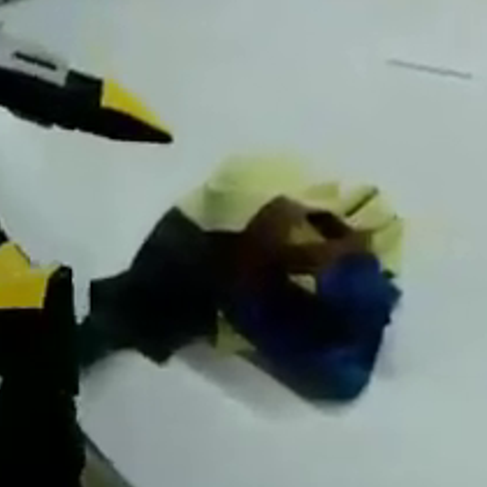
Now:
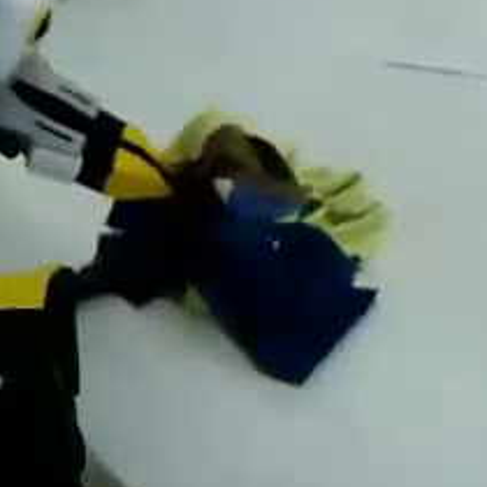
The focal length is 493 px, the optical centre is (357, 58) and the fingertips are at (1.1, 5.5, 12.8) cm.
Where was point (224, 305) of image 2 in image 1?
[248, 320]
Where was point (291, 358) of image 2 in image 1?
[313, 372]
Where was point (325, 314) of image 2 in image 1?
[345, 327]
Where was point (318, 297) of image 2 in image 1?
[337, 311]
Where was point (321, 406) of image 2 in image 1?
[342, 420]
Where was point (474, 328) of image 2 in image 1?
out of view
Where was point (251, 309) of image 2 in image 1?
[274, 324]
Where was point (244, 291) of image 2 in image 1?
[267, 305]
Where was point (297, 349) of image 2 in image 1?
[319, 363]
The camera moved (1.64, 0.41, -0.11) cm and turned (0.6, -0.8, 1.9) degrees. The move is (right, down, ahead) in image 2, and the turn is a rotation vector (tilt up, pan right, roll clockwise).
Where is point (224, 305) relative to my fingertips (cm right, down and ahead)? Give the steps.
Match in image 1: (248, 320)
Lens distortion: too large to triangulate
Depth ≈ 27.3 cm
Right of the camera ≈ -8.3 cm
Down from the camera ≈ 15.5 cm
From the fingertips = (right, down, depth) − fingertips = (-8.3, 15.5, 27.3) − (1.1, 5.5, 12.8) = (-9.4, 10.0, 14.5) cm
Between the fingers? no
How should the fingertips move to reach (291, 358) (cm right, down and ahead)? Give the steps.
Match in image 1: (313, 372)
Lens distortion: too large to triangulate
Depth ≈ 25.1 cm
Right of the camera ≈ -4.0 cm
Down from the camera ≈ 17.8 cm
From the fingertips = (right, down, depth) − fingertips = (-4.0, 17.8, 25.1) − (1.1, 5.5, 12.8) = (-5.1, 12.3, 12.3) cm
Between the fingers? no
